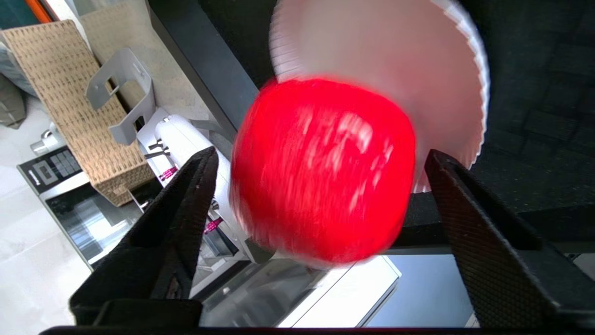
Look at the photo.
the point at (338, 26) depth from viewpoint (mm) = 130
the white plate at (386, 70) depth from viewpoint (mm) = 127
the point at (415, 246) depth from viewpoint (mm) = 169
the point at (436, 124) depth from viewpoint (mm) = 125
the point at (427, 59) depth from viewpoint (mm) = 112
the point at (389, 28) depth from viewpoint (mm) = 115
